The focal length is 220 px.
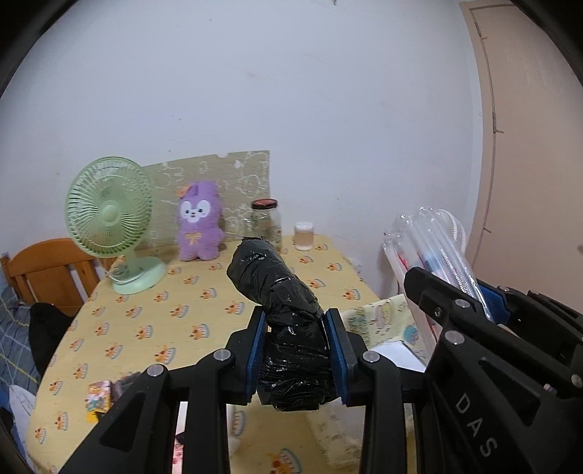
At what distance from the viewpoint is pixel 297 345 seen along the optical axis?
3.85 inches

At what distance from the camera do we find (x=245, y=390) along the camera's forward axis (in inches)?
2.48

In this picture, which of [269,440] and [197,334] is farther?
[197,334]

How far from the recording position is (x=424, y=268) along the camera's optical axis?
0.382 feet

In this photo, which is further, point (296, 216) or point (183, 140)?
point (296, 216)

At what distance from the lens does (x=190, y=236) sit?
565 mm

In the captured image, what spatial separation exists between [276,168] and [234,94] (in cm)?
27.3

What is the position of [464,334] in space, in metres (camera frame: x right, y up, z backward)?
(0.056, -0.026, -0.055)

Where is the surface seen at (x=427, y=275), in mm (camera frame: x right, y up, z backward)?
(69, -10, -100)

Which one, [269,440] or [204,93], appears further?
[204,93]

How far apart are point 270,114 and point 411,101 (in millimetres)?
546

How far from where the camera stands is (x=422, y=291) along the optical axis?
0.096 m

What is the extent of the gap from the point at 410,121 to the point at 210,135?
28.02 inches

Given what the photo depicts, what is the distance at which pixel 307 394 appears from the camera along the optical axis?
0.299 ft

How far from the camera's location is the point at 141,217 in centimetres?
40.2

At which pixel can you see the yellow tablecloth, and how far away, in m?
(152, 321), 0.369 m

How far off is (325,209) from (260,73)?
50.2 centimetres

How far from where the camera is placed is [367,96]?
0.595 m
